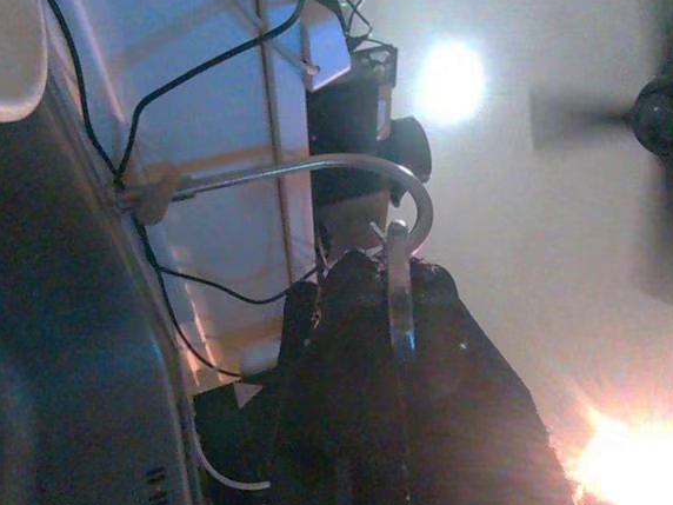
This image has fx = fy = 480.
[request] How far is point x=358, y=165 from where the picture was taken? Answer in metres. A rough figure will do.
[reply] 0.49
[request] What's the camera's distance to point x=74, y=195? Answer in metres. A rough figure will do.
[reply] 0.45
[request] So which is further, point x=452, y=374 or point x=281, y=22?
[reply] point x=281, y=22
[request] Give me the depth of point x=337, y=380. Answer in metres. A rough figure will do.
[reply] 0.07
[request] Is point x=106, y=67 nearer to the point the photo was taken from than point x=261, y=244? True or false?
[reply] true
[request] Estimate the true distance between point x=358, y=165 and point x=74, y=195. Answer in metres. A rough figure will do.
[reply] 0.27
